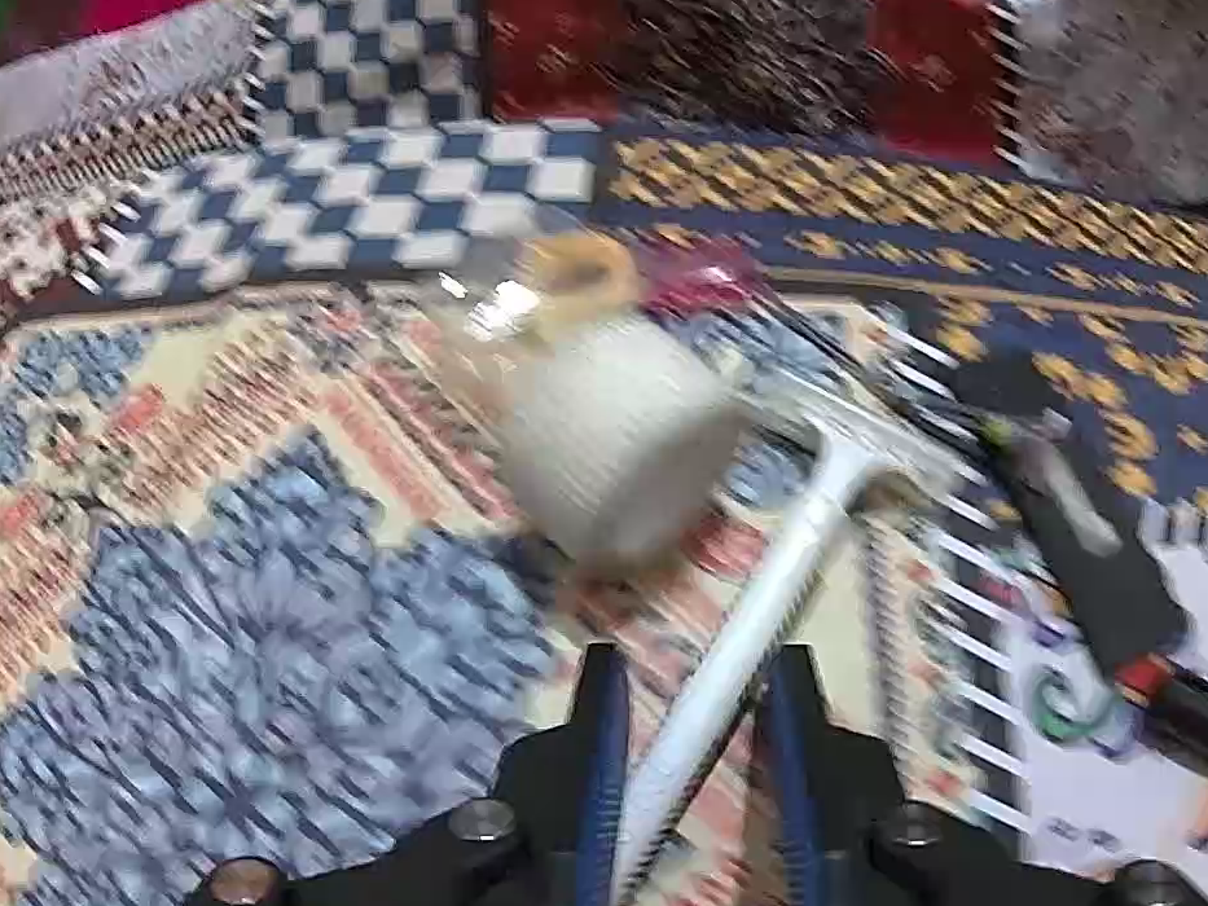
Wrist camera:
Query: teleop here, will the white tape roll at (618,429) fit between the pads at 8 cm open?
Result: yes
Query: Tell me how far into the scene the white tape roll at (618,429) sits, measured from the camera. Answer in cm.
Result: 11.1 cm
